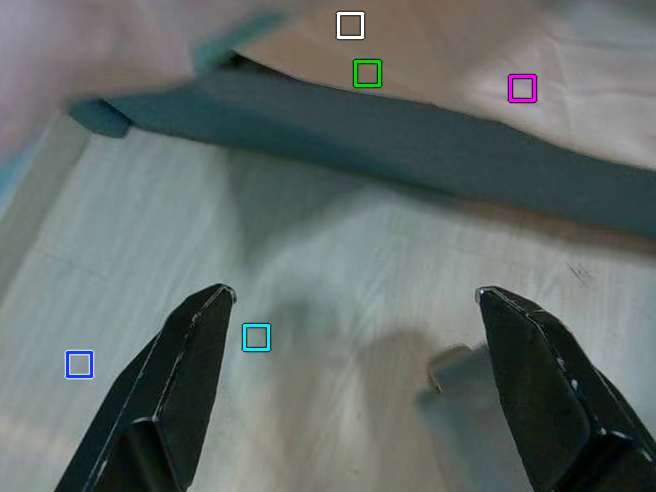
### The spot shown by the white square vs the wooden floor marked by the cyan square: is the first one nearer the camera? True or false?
true

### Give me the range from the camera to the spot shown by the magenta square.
roughly 26.9 cm

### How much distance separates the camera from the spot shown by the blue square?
roughly 60.1 cm

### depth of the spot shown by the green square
roughly 32.5 cm

